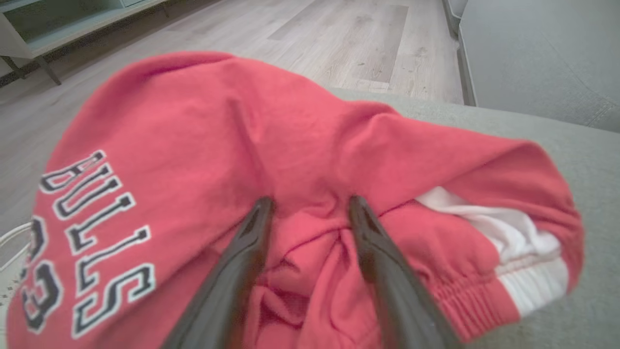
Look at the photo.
<question>Out of pixel x=111, y=65 and pixel x=471, y=49, which is closer in? Format: JSON</question>
<answer>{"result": "pixel x=471, y=49"}</answer>
<question>I'm checking: pixel x=195, y=34 further than 0.89 m from the camera? Format: JSON</question>
<answer>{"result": true}</answer>
<question>Which object lies further away from the lens, pixel x=513, y=125 or pixel x=501, y=57? Format: JSON</question>
<answer>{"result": "pixel x=501, y=57"}</answer>
<question>Can you estimate how far pixel x=501, y=57 is from pixel x=111, y=65, in m? Format: JSON</question>
<answer>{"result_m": 1.669}</answer>
<question>Estimate how far from the lens pixel x=508, y=70 is. (Unit: m) Format: JSON</question>
<answer>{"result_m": 0.541}</answer>
<question>Estimate the real-world distance between pixel x=471, y=49 and pixel x=504, y=86. (Unit: m) Format: JSON</question>
<answer>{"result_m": 0.447}</answer>
